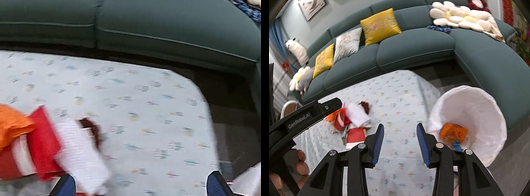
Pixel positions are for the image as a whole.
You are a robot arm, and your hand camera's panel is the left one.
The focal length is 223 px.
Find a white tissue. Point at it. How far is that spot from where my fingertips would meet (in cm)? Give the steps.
Where the fingertips would meet: pixel (139, 173), depth ≈ 13.1 cm
White tissue: pixel (85, 158), depth ≈ 26.2 cm
Forward = object depth - fingertip depth = 26.2 - 13.1 = 13.1 cm
Right of the fingertips ≈ -6.6 cm
Down from the fingertips ≈ 1.8 cm
Distance = sqrt(forward^2 + right^2 + down^2) = sqrt(13.1^2 + (-6.6)^2 + 1.8^2) = 14.8 cm
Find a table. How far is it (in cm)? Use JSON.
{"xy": [157, 105], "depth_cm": 40.2}
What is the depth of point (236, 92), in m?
1.153
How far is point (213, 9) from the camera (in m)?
0.817
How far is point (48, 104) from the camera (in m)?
0.356
